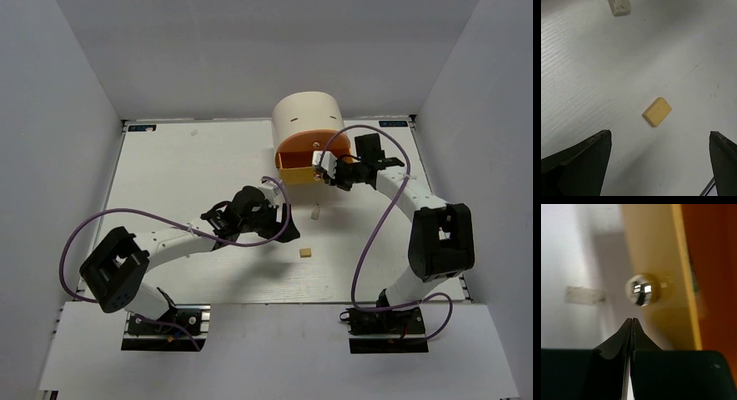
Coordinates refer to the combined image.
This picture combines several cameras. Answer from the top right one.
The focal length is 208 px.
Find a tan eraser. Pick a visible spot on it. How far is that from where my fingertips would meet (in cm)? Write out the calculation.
Where the fingertips would meet: pixel (659, 135), depth ~ 14.9 cm
Tan eraser: pixel (656, 112), depth ~ 25.3 cm
Ahead = object depth - fingertip depth = 25.3 - 14.9 = 10.4 cm
Right of the fingertips ~ -0.7 cm
Down from the fingertips ~ -1.7 cm
Distance = sqrt(ahead**2 + right**2 + down**2) = sqrt(10.4**2 + (-0.7)**2 + (-1.7)**2) = 10.6 cm
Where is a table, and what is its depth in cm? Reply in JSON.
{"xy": [565, 78], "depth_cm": 20.8}
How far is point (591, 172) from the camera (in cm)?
11.2
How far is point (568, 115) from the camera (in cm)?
21.0
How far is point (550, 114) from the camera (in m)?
0.20
